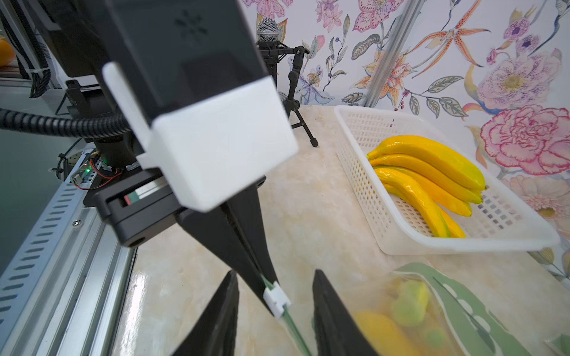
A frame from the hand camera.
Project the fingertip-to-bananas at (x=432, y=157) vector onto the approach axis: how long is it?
Approx. 29.4 cm
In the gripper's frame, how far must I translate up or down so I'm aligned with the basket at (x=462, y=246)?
Down: 10.7 cm
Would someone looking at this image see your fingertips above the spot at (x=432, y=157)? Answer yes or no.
No
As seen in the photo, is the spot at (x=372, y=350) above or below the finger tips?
Below
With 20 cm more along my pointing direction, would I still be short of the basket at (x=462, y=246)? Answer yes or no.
No
